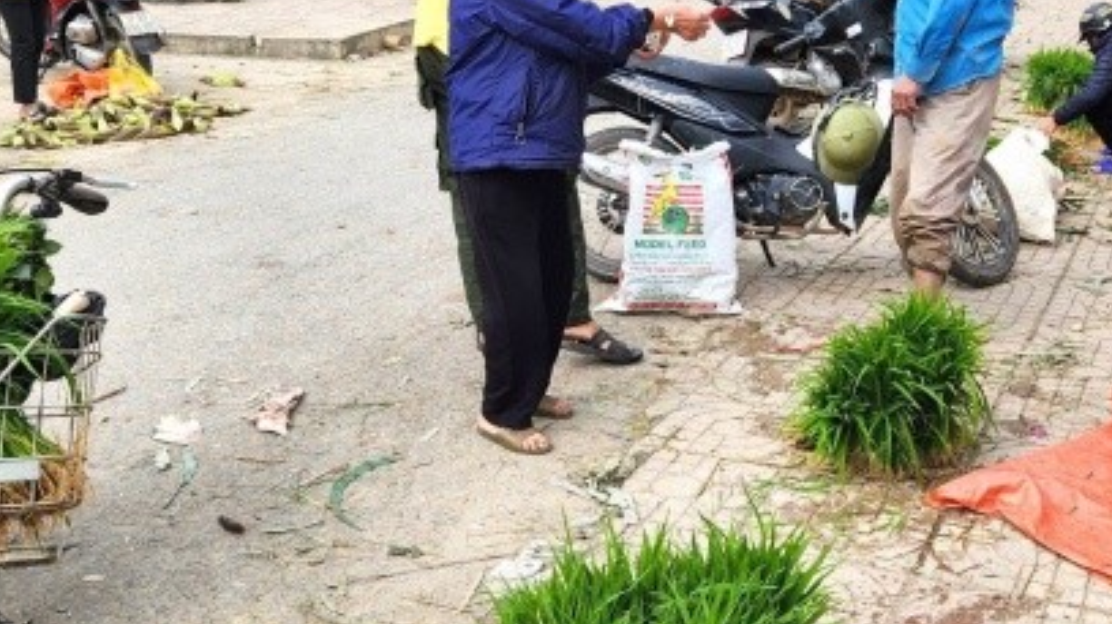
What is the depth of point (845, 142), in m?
5.635
